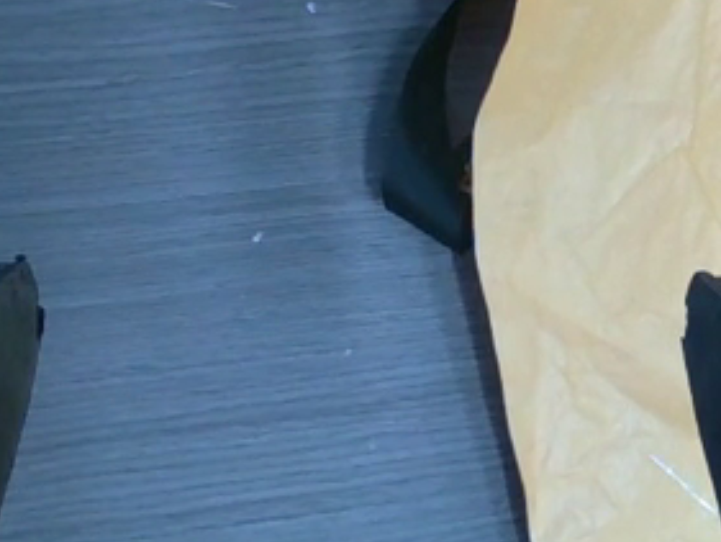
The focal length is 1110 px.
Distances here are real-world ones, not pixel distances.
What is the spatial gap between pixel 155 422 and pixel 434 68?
13.7 cm

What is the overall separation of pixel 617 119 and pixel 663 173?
2.7cm

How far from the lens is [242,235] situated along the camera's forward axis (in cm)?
34.2

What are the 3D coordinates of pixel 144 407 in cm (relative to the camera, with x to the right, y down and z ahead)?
(-6.5, 4.0, 34.2)

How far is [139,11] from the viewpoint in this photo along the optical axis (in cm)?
33.3

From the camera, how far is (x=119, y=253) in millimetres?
338

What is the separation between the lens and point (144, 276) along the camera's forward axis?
1.112 feet

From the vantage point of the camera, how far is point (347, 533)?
0.35 metres

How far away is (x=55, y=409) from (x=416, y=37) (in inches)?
6.23

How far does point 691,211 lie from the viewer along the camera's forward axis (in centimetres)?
35.0

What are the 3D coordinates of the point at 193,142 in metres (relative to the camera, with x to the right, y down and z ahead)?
(-0.051, -0.040, 0.338)

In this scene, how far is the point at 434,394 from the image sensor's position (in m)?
0.35

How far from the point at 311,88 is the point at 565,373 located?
11.8 cm

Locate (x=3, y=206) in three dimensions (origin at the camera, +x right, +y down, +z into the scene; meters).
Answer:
(-0.106, -0.020, 0.332)

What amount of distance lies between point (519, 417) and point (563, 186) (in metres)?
0.07

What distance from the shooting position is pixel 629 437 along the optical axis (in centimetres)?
35.5

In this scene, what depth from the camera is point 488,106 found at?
0.990 feet

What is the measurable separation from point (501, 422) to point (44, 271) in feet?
0.49
